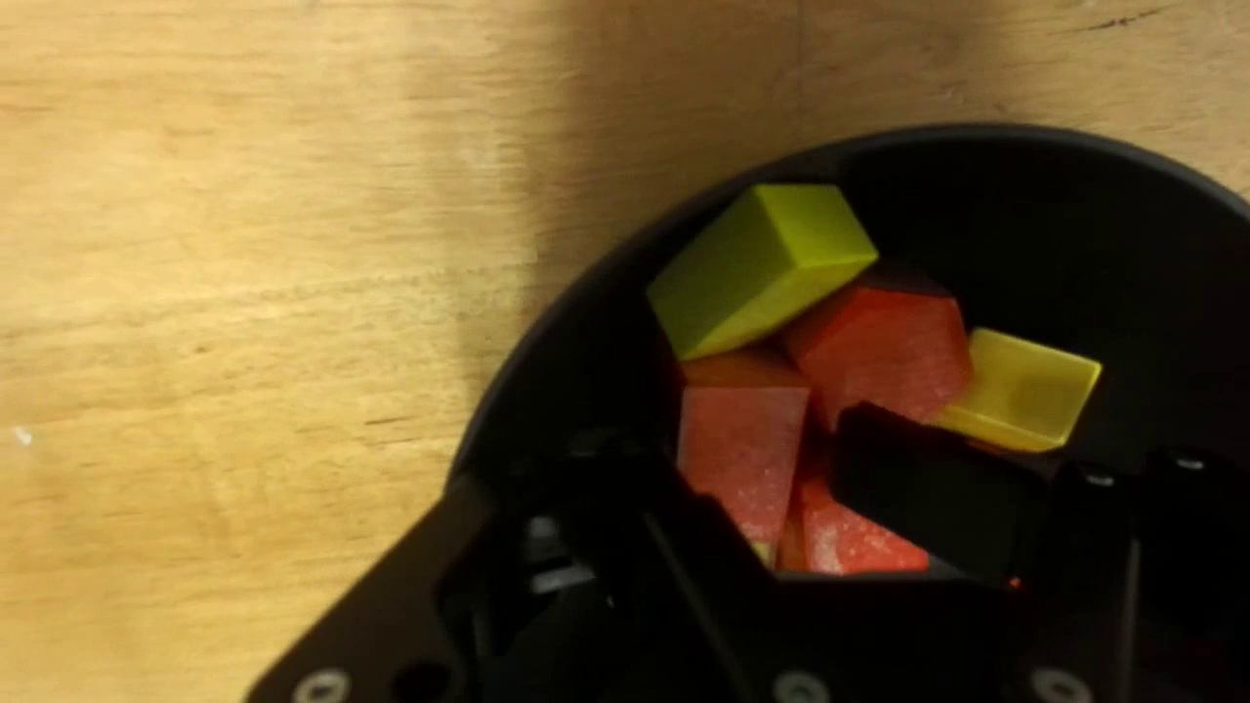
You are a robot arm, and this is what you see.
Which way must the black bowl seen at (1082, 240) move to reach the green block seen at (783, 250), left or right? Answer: Left
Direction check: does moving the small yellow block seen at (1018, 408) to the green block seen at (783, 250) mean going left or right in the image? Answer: Left
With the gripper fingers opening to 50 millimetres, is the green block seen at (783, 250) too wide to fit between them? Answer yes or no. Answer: No
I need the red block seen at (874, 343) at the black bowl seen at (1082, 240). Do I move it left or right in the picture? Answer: Right
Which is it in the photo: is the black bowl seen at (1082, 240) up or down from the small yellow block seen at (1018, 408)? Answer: Up
